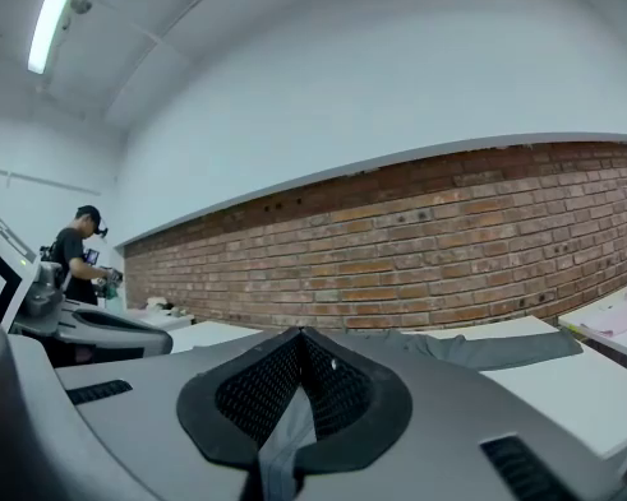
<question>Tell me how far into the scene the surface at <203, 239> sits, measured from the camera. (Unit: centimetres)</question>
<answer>Around 119.2cm.</answer>
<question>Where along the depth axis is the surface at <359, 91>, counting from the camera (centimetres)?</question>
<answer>Its depth is about 68.2cm.</answer>
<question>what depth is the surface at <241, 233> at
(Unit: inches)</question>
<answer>41.8in from the camera.</answer>
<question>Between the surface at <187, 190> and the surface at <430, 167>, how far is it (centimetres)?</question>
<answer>Around 138.5cm, point to point.</answer>
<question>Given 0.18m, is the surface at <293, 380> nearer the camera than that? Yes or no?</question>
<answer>Yes.</answer>
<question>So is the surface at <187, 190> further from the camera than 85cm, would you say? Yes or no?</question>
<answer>Yes.</answer>
